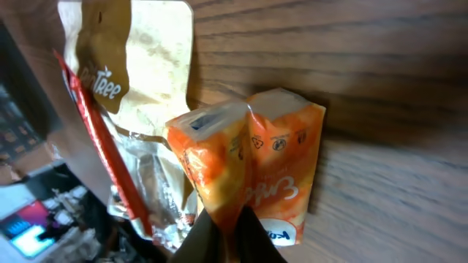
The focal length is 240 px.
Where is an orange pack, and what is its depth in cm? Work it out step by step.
Location: (244, 143)
Edge pixels: (224, 231), (250, 97)
Size in pixels = sqrt((250 - 224)^2 + (231 - 97)^2) = 136 px
Real size ≈ 4.8 cm
Distance = focal length * real size / size in pixels = 240 * 4.8 / 136 = 8.5 cm
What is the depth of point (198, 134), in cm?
7.2
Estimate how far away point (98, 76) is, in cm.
15.7
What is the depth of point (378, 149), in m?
0.081
